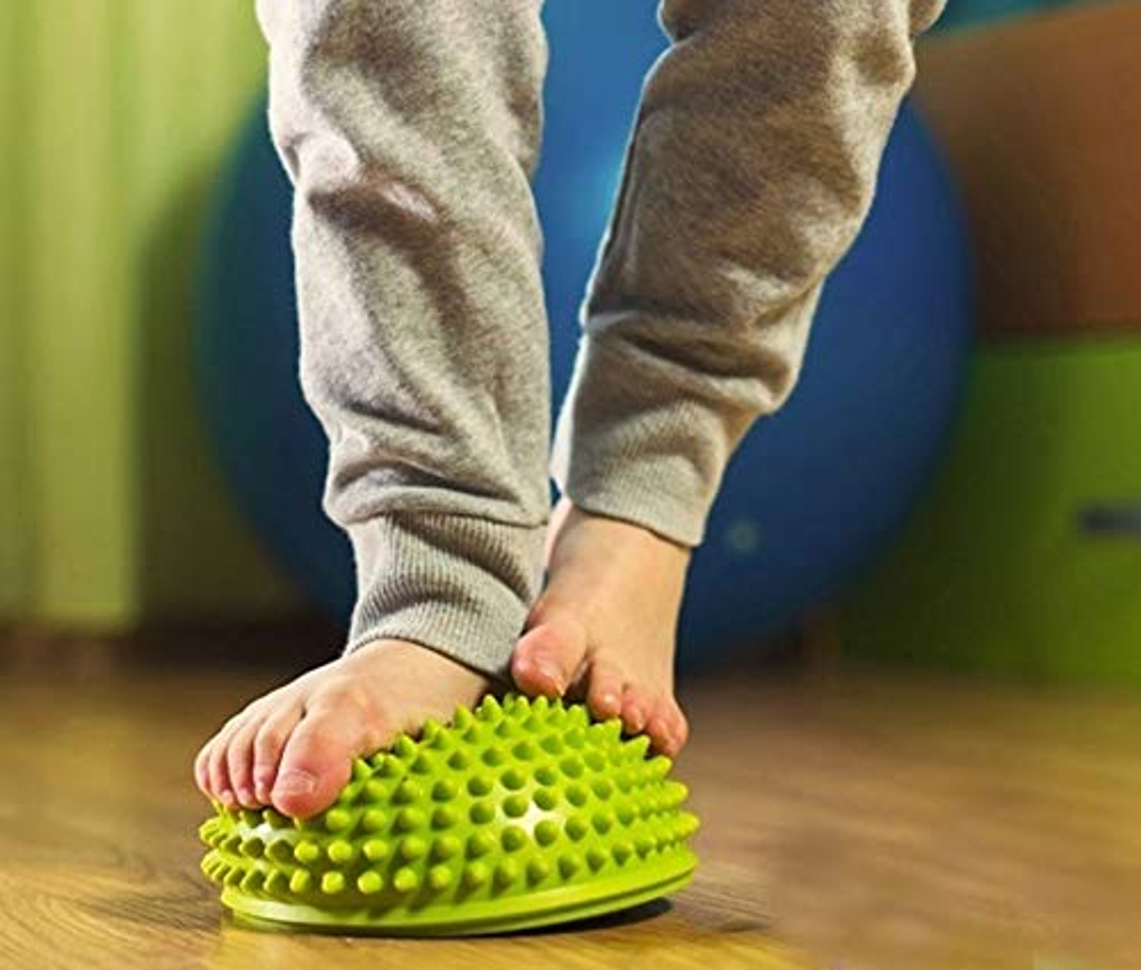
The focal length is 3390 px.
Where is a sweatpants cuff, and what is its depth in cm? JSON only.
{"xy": [446, 585], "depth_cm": 116.3}
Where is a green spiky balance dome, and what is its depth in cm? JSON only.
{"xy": [466, 831], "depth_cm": 109.2}
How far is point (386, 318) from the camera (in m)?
1.148
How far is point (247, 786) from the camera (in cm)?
112.2
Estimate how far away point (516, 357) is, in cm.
117.0
